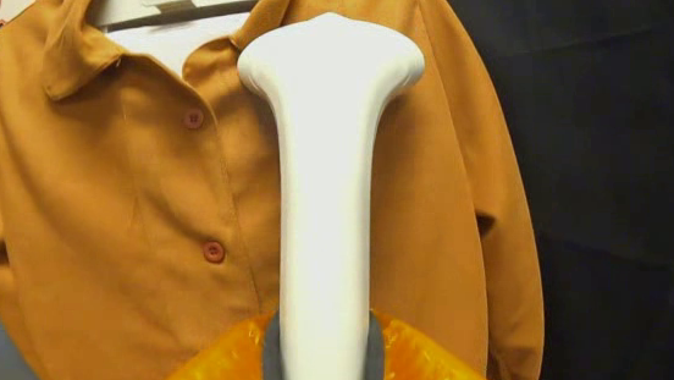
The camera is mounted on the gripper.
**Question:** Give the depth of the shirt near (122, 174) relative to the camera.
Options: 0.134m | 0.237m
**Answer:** 0.237m

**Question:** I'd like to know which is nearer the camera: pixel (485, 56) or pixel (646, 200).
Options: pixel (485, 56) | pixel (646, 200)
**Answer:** pixel (646, 200)

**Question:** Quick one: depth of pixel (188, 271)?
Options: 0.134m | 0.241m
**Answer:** 0.241m

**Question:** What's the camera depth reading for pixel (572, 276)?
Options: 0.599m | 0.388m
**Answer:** 0.599m

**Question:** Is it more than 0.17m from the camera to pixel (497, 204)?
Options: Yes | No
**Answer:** Yes

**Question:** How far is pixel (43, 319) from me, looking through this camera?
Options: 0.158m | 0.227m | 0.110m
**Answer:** 0.227m

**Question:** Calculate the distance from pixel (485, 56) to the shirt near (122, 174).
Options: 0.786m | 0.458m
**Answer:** 0.786m

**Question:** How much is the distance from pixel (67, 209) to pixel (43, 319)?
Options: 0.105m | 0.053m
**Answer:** 0.105m

